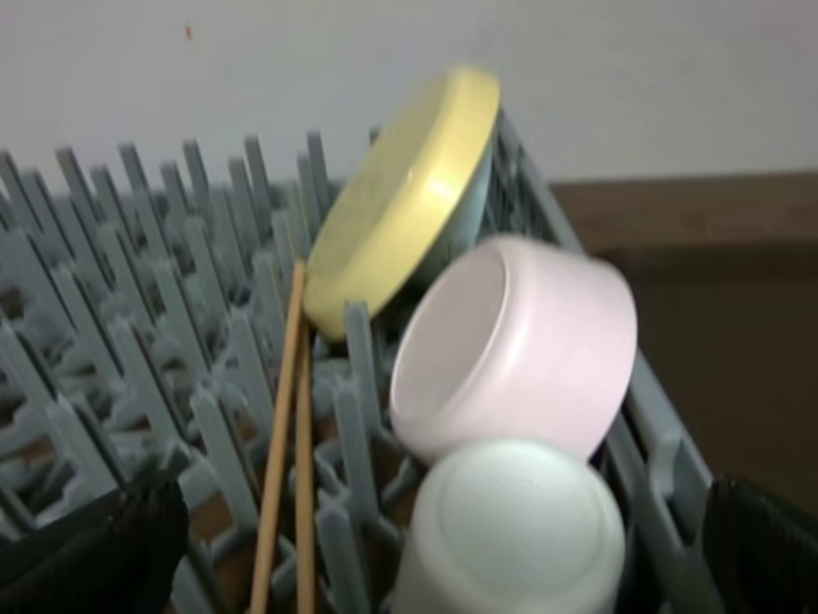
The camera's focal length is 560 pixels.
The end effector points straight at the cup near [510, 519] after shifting 20 millimeters right and 44 millimeters down.
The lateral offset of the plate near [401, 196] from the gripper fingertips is 16 millimeters left.
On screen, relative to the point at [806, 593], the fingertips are higher.
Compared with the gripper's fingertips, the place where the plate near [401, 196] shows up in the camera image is higher.
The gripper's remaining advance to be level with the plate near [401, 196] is 185 millimeters.
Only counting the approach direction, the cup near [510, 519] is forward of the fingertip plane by 37 millimeters.
